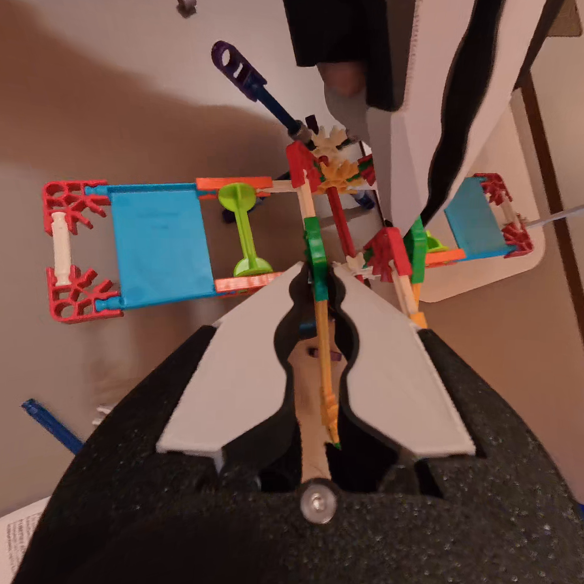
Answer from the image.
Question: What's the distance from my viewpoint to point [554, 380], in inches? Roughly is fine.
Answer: 11 inches

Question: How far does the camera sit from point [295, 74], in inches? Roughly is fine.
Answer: 10 inches

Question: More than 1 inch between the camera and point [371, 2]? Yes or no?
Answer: yes

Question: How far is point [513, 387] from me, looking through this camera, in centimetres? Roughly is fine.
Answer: 27 centimetres

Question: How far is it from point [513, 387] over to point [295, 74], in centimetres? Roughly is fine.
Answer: 33 centimetres

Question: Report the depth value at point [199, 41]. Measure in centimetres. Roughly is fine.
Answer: 24 centimetres

